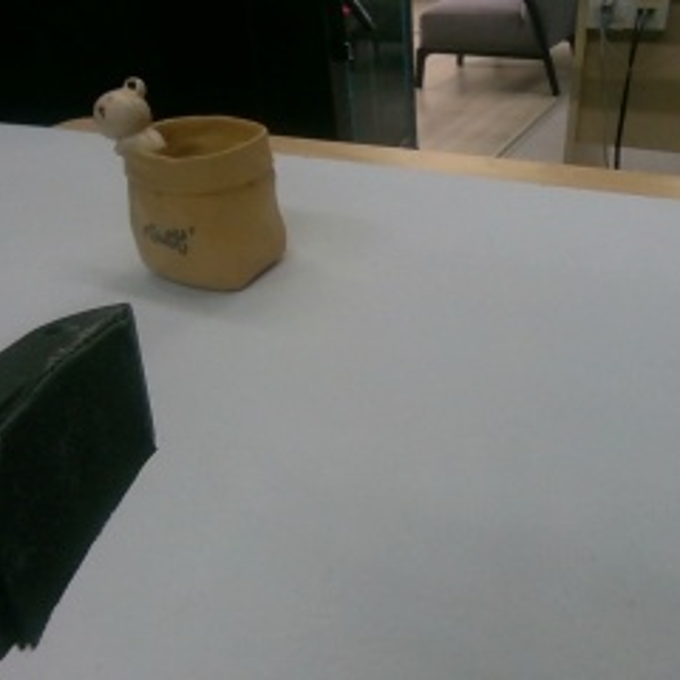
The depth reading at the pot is 313 millimetres.
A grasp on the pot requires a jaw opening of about 77 millimetres.
